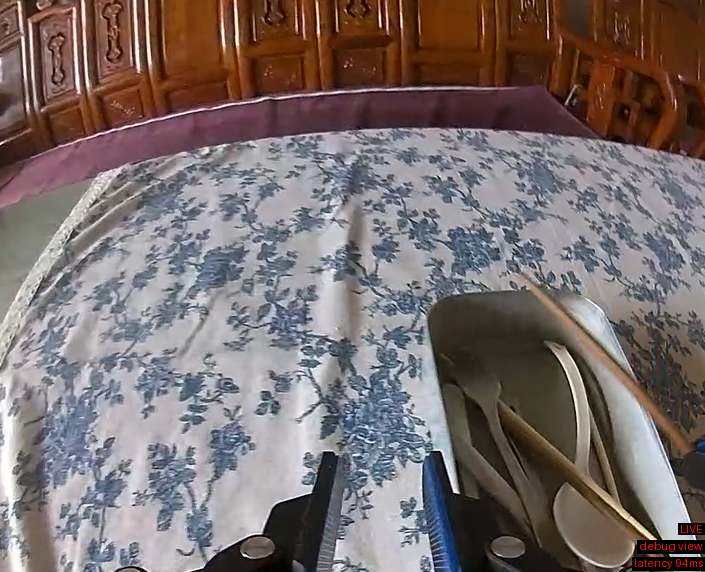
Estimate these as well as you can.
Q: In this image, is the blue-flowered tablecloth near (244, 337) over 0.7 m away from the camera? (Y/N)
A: N
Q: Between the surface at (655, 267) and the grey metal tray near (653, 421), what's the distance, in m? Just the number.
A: 0.249
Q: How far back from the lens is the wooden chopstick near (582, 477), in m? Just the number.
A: 0.203
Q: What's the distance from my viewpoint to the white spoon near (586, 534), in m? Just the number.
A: 0.173
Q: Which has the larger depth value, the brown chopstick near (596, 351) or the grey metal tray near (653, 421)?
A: brown chopstick
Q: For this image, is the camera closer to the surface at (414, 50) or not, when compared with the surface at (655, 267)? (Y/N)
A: N
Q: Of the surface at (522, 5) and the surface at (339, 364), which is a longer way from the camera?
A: surface at (522, 5)
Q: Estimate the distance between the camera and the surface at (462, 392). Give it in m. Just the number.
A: 0.268
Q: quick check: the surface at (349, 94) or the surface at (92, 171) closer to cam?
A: surface at (92, 171)
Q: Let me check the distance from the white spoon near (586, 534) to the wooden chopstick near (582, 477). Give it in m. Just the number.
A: 0.037
